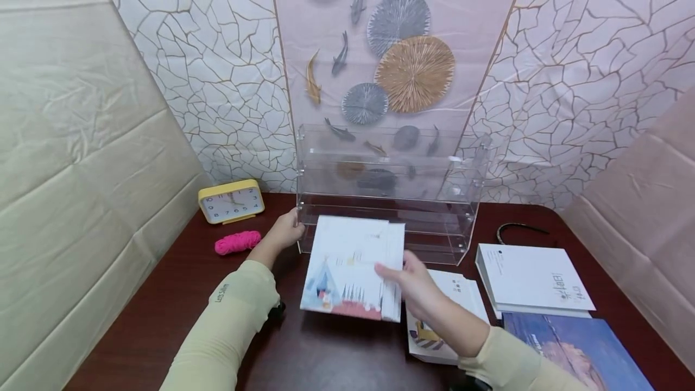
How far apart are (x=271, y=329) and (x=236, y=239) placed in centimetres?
22.7

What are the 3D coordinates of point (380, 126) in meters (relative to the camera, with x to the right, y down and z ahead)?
(0.089, -0.172, 0.595)

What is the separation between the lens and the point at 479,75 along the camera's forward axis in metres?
0.507

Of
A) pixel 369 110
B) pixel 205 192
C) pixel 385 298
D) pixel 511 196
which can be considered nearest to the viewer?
pixel 385 298

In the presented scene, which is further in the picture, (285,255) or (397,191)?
(397,191)

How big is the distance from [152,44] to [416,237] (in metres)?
0.721

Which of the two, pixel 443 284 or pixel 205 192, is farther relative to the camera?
pixel 205 192

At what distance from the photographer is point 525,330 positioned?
0.452 meters

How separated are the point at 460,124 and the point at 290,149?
405 mm

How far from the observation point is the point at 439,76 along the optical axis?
1.684ft

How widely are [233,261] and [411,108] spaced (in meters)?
0.553

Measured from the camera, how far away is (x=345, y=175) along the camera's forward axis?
2.357ft

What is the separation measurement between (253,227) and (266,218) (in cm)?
4.3

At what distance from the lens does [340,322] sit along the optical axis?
19.35 inches

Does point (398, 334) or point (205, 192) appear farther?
point (205, 192)

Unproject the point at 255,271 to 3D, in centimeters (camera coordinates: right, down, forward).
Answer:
(-14.0, 13.9, 42.7)

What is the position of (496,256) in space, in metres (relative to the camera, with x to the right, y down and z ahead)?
(0.330, 0.146, 0.561)

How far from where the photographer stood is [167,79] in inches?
21.19

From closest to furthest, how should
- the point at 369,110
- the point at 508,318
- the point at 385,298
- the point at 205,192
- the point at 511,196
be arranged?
the point at 385,298, the point at 508,318, the point at 369,110, the point at 205,192, the point at 511,196

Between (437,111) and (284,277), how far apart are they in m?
0.513

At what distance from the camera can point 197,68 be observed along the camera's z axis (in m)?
0.526

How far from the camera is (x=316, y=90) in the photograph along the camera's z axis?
0.546m

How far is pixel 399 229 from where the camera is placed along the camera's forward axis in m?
0.462
